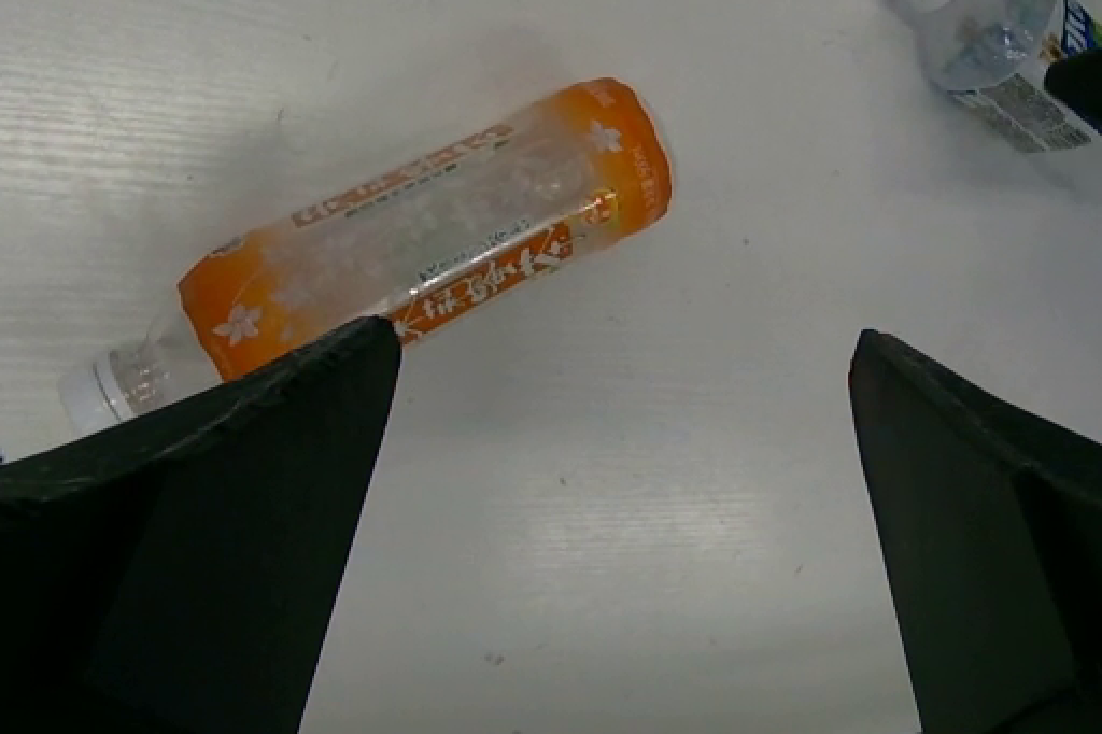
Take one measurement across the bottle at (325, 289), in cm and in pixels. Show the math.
True size ≈ 21.4 cm
Edges: (65, 407), (657, 139)
Size in the image = √((657 − 65)² + (407 − 139)²) = 650 px
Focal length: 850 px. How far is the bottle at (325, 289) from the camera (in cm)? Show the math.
Distance = focal length × true size ÷ size in the image = 850 × 21.4 ÷ 650 = 28.0 cm
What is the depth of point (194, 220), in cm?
30.6
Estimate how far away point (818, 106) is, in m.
0.423
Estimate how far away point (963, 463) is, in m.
0.099
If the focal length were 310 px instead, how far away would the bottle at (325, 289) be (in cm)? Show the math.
Distance = focal length × true size ÷ size in the image = 310 × 21.4 ÷ 650 = 10.2 cm
